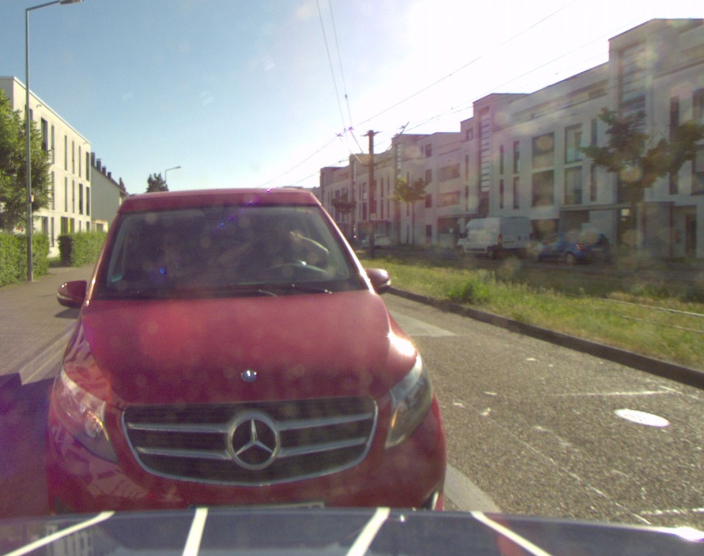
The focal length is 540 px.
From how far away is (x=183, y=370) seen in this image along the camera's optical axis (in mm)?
2334

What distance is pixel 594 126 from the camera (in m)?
39.1

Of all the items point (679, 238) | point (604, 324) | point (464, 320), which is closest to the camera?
point (604, 324)

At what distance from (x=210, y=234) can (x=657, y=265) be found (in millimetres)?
26850

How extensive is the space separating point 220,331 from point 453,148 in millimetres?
62848

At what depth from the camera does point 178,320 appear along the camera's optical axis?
2786 mm

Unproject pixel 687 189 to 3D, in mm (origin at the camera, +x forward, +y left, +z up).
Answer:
(33400, -16199, 4718)

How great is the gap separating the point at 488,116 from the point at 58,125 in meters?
37.4

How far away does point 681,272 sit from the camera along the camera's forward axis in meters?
25.2

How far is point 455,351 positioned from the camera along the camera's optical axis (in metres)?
7.88

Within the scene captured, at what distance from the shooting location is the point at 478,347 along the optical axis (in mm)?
8120

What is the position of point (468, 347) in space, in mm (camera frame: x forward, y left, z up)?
(8193, -1414, -925)

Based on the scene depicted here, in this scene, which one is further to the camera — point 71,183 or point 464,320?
point 71,183

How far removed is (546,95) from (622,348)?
42128mm

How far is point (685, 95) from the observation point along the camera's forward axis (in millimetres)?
33098

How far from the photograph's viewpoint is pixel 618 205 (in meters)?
32.8

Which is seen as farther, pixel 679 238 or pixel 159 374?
pixel 679 238

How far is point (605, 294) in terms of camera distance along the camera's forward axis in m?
15.4

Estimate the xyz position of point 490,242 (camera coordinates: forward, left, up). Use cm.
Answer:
(3530, -740, 218)

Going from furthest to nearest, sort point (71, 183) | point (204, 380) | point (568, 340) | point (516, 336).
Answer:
point (71, 183), point (516, 336), point (568, 340), point (204, 380)

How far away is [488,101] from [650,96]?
55.0 feet

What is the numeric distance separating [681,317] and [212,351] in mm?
11799

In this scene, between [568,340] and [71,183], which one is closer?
[568,340]
